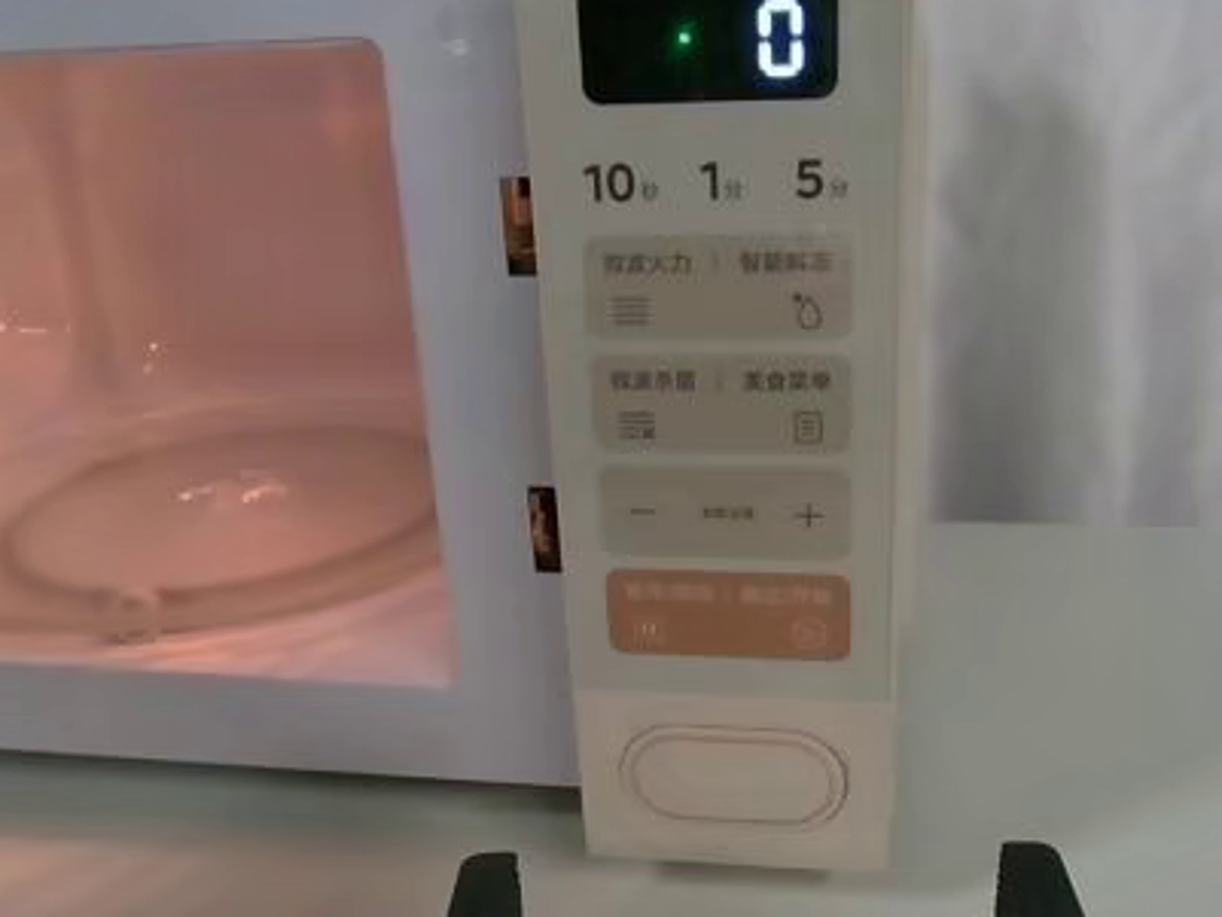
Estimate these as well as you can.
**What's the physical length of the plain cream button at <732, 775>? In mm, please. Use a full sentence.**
The length of the plain cream button at <732, 775> is about 58 mm.

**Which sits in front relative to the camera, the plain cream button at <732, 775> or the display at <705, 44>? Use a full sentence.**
Looking at the plain cream button at <732, 775> and the display at <705, 44>, the camera sits closer to the display.

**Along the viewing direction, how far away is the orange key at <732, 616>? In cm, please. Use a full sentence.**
In this image, the depth of the orange key at <732, 616> is roughly 29.1 cm.

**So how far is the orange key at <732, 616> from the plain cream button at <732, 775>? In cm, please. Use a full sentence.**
From the orange key at <732, 616> to the plain cream button at <732, 775> it is 4.6 cm.

